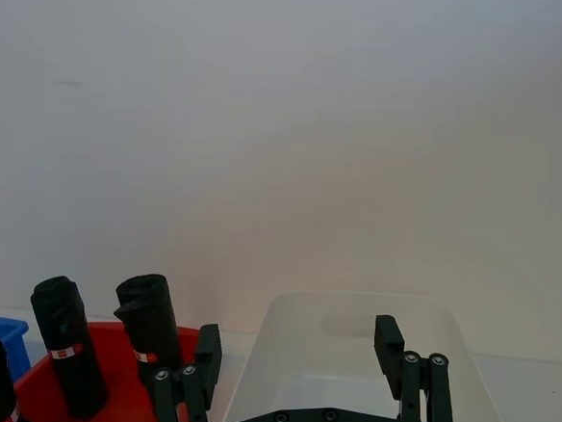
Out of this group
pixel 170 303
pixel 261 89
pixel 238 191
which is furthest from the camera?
pixel 238 191

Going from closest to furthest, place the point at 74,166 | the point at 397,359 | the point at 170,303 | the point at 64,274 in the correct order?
1. the point at 397,359
2. the point at 170,303
3. the point at 74,166
4. the point at 64,274

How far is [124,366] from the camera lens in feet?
1.570

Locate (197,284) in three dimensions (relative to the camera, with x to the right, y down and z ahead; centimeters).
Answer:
(-11.8, 10.5, 54.0)

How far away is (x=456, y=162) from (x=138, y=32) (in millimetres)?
390

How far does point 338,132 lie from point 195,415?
35.3 cm

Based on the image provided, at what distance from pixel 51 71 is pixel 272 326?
0.414 m

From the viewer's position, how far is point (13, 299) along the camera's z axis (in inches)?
24.60

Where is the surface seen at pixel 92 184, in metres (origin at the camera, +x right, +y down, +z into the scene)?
(-0.256, -0.036, 0.518)

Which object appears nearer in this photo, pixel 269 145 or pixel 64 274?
pixel 269 145

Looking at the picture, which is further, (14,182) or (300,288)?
(14,182)

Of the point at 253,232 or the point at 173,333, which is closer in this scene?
the point at 173,333

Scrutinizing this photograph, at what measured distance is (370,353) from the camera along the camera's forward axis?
0.439 meters

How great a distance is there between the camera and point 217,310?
0.550m

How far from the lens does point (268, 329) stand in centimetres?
39.9

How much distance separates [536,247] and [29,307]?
0.742m

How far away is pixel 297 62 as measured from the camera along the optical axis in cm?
41.2

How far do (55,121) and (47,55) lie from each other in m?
0.081

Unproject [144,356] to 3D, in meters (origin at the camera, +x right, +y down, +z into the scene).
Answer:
(-0.134, 0.143, 0.374)

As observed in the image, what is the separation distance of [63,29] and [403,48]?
0.395 m

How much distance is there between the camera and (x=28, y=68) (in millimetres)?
483

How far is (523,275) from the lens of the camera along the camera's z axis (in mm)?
436

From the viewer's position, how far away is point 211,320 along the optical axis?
0.558 meters
